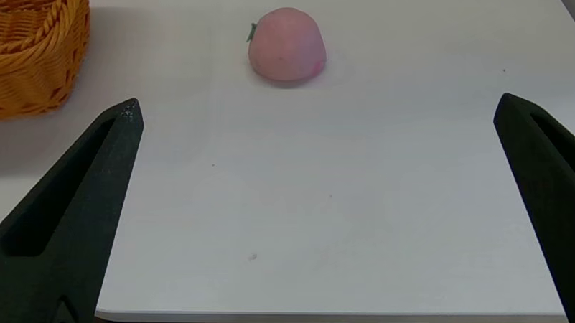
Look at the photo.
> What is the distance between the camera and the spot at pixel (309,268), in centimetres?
Its depth is about 31.0cm.
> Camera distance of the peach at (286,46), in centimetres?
I'd estimate 38.2cm.
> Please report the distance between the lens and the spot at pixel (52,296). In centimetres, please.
Around 7.3cm.
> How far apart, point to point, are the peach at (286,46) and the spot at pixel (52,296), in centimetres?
It's about 33.2cm.
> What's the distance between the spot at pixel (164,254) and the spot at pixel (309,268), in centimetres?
My estimate is 9.7cm.
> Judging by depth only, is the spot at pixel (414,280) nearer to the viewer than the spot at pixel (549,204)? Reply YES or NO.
NO
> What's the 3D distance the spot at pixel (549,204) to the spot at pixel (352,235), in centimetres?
Straight line: 22.9cm.
